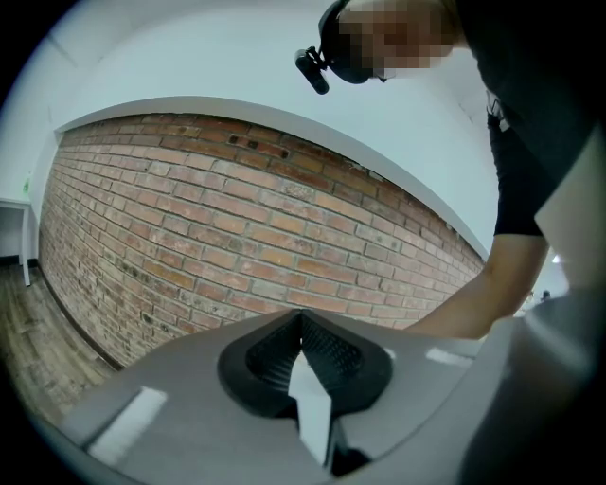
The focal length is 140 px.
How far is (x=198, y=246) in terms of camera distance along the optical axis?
0.390 m

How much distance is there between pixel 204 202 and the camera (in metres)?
0.391

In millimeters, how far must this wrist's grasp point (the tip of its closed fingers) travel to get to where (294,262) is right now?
344

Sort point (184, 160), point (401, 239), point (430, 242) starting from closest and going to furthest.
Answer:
point (184, 160) → point (401, 239) → point (430, 242)

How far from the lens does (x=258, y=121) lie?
0.358m

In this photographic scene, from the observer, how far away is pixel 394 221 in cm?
52.9

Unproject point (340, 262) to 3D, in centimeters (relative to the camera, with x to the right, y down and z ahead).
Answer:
(12.5, 7.1, 48.3)

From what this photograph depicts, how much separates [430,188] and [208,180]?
30.17 inches

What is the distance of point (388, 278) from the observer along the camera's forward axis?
20.90 inches

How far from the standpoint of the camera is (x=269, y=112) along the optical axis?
12.22 inches

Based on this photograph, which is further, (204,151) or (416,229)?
(416,229)

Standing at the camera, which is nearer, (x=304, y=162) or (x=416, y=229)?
(x=304, y=162)

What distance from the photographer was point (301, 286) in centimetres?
45.7

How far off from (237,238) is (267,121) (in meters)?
0.373

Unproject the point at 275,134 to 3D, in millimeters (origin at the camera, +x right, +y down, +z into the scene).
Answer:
(-102, -376, 426)

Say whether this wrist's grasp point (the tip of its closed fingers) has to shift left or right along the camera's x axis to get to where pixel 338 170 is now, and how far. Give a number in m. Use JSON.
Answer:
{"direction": "right", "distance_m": 0.115}

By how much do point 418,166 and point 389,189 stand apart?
0.498ft

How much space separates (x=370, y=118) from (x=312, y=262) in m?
0.505

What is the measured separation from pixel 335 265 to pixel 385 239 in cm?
23.8

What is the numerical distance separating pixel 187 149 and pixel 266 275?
529mm

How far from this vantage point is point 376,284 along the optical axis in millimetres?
518

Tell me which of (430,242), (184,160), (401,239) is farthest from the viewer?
(430,242)

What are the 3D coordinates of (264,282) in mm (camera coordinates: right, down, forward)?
(-124, 127, 433)

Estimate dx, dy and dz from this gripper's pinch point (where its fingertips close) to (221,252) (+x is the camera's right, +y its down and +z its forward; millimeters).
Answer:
(-264, -23, 295)

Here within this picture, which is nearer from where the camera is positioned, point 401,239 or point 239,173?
point 239,173

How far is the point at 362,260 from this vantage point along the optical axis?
0.501m

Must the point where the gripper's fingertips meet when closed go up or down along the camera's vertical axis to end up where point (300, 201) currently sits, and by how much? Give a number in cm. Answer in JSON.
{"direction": "up", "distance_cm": 18.7}
